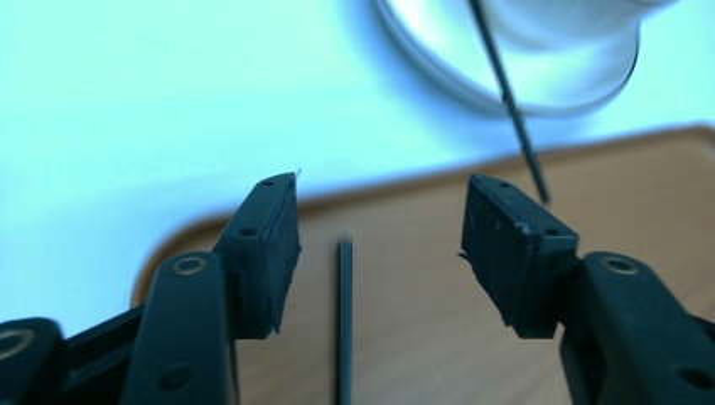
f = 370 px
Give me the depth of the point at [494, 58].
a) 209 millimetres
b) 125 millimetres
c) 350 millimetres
a)
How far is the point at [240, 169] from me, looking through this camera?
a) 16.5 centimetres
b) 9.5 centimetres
a)
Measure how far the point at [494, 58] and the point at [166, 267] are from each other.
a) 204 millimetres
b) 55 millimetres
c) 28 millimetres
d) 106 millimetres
a)
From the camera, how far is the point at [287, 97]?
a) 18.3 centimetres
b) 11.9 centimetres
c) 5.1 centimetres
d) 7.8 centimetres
a)
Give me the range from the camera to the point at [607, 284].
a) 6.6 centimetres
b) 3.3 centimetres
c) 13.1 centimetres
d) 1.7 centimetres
a)
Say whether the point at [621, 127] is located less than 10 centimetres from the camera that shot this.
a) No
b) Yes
a)
